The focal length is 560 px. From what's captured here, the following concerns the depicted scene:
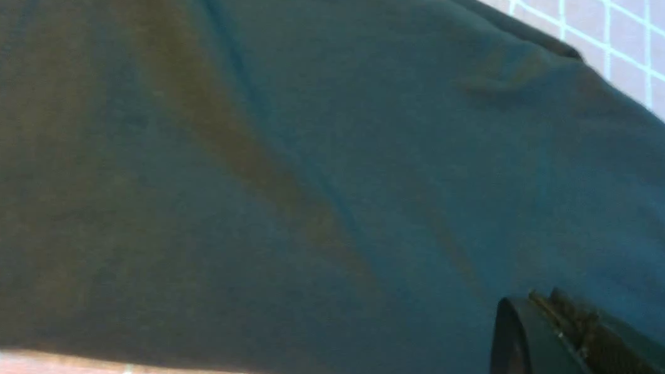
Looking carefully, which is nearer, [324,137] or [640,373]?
[640,373]

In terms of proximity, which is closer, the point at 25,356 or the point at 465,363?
the point at 25,356

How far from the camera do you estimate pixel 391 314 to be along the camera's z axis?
0.281m

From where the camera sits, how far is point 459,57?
341 millimetres

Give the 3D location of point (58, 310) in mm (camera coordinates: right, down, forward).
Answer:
(-106, 48, 217)

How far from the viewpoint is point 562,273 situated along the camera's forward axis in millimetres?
346

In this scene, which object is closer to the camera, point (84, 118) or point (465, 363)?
point (84, 118)

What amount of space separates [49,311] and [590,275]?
1.008 ft

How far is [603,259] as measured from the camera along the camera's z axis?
1.209ft

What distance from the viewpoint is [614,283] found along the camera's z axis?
1.208 feet

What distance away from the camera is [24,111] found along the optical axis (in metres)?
0.227

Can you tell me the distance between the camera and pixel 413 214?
0.992 ft

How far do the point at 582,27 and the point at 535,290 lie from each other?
20.1cm

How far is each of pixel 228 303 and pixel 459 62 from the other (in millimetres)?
198

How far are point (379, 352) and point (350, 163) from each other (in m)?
0.096

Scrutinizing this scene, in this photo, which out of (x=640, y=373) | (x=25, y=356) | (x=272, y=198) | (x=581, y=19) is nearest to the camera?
(x=640, y=373)

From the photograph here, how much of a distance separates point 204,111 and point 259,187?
43mm

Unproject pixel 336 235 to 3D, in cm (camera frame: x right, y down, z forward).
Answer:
(0.2, 2.4, 27.9)

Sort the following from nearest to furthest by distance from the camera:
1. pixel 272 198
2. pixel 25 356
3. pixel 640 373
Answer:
pixel 640 373 < pixel 25 356 < pixel 272 198

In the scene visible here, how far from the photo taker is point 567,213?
1.180 ft

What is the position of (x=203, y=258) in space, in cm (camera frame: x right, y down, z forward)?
(-5.7, 3.1, 24.7)

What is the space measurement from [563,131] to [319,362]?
0.225 metres

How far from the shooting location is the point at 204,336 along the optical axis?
0.789 feet
